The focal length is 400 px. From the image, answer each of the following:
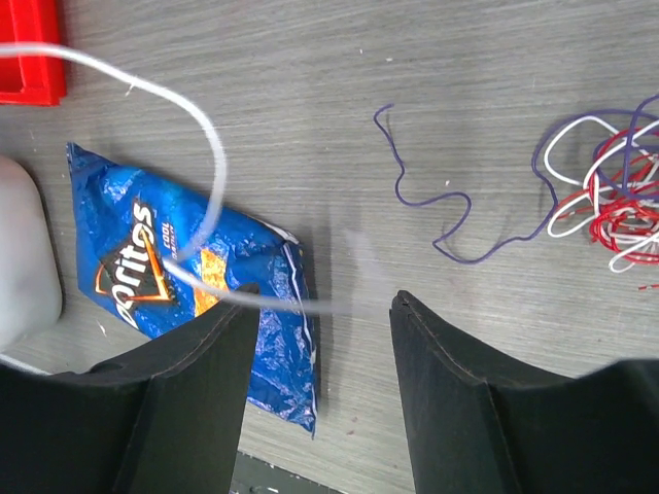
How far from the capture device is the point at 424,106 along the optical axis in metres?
0.26

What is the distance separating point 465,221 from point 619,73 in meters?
0.11

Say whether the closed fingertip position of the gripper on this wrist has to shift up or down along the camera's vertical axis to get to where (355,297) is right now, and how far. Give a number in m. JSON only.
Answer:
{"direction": "down", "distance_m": 0.023}

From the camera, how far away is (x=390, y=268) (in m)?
0.30

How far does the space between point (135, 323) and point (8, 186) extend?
23.5 cm

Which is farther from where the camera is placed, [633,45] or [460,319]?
[460,319]

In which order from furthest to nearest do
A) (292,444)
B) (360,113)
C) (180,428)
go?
(292,444) → (360,113) → (180,428)

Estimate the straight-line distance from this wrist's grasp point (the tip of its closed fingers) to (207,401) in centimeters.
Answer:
6.8

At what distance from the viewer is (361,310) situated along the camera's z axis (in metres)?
0.32

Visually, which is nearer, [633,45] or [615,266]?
[633,45]

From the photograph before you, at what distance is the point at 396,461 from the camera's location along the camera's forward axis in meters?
0.34

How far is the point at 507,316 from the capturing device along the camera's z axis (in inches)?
10.64

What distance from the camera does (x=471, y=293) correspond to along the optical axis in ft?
0.91

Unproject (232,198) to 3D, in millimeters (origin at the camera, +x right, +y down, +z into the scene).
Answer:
(-87, -43, 354)

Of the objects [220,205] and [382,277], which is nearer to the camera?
[382,277]

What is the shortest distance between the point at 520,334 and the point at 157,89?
1.191ft

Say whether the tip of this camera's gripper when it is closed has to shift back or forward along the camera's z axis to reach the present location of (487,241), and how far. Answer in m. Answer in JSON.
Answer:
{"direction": "forward", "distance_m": 0.116}

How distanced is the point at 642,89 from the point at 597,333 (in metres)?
0.14

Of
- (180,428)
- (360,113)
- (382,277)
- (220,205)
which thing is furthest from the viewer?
(220,205)

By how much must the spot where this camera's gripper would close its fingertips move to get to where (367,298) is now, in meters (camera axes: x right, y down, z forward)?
(0.031, 0.023, 0.166)

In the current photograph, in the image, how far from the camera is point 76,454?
0.161 feet

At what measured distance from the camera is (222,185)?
355 mm

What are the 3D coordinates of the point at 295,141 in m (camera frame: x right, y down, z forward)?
(-0.028, -0.082, 0.313)

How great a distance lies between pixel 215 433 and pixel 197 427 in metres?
0.01

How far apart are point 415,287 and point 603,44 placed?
182mm

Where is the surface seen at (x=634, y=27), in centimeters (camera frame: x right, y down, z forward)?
(15.8, -11.4, 20.8)

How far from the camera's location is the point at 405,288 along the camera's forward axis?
299 mm
